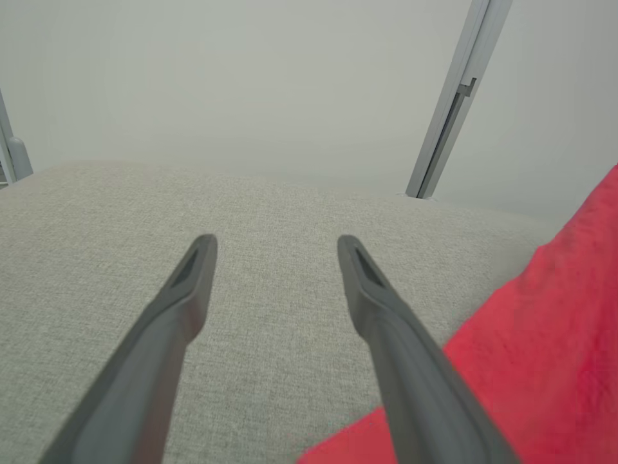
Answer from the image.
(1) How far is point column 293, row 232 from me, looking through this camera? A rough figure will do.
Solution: Its depth is about 12 inches.
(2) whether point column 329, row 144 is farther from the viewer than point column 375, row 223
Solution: Yep.
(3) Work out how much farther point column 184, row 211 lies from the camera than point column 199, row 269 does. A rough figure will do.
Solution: 9 inches, approximately.
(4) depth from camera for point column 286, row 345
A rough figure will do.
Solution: I'd estimate 8 inches.
